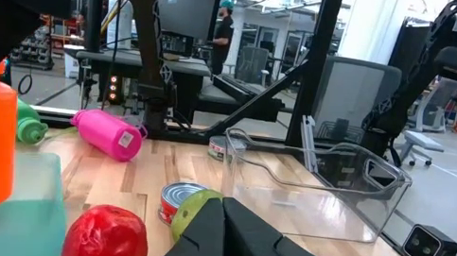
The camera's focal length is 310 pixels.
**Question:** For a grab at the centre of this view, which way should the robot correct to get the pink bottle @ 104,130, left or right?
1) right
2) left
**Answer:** 2

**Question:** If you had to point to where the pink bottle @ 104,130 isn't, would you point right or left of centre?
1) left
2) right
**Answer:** 2

